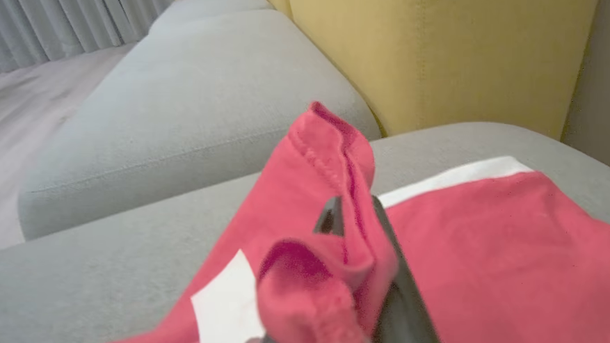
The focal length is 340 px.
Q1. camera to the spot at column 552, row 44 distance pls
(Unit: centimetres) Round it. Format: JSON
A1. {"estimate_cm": 44}

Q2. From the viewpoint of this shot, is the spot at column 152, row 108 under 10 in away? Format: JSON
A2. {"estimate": false}

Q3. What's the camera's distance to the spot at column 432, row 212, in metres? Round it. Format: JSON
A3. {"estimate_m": 0.20}

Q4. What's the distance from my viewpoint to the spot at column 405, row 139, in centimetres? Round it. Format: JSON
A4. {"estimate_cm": 38}

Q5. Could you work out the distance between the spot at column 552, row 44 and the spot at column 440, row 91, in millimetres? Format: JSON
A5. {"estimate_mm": 169}

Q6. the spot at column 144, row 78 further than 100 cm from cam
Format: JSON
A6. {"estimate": false}

